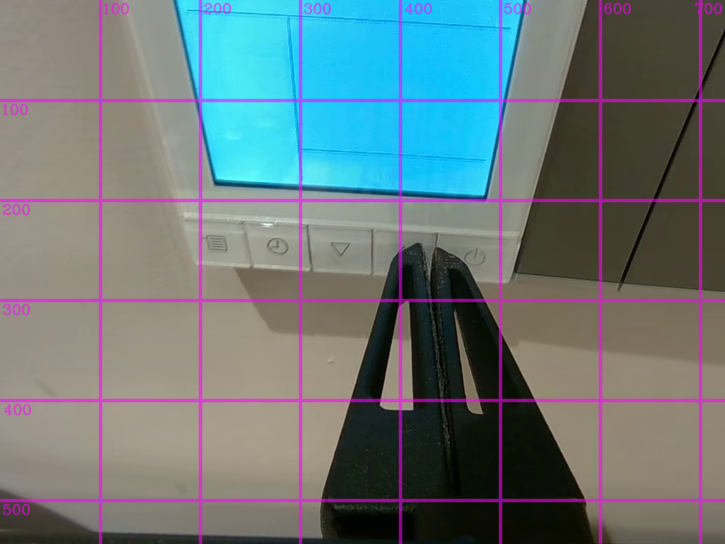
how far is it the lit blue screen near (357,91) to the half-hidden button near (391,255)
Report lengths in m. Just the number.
0.042
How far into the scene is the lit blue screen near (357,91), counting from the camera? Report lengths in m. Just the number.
0.102
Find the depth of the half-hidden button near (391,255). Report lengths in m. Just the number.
0.128
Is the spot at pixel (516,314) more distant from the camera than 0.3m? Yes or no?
No
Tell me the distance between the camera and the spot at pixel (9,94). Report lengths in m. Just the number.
0.128
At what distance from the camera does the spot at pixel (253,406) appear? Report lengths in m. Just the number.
0.212
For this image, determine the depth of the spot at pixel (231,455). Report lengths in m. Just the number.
0.241
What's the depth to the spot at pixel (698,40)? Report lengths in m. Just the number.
0.092
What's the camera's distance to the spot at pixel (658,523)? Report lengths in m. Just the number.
0.254
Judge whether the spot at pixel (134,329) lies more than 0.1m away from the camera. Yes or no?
Yes
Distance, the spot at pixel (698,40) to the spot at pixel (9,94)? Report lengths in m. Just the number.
0.158
